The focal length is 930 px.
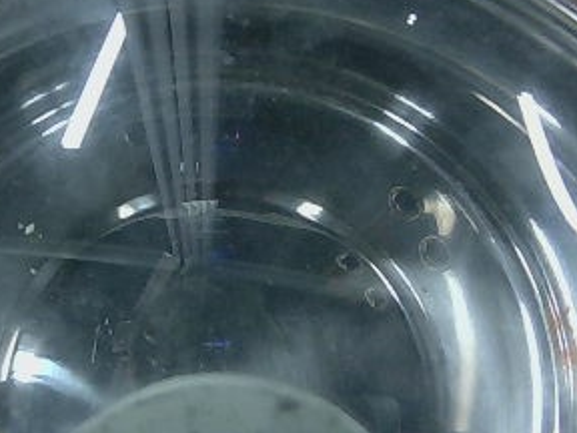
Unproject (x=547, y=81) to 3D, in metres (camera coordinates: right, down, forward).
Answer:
(0.053, -0.028, 0.194)

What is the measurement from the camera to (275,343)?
24.2 centimetres

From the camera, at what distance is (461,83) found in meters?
0.202

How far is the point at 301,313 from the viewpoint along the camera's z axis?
0.242 metres

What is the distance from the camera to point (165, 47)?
19.8cm

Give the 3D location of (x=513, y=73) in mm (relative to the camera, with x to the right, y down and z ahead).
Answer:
(46, -30, 196)

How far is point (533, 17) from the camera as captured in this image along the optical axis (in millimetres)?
187

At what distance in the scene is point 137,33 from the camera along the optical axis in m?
0.193

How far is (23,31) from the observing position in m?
0.183

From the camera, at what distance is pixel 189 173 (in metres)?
0.227

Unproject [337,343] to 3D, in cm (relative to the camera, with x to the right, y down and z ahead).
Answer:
(1.3, 3.3, 24.4)

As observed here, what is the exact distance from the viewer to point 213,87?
210 mm
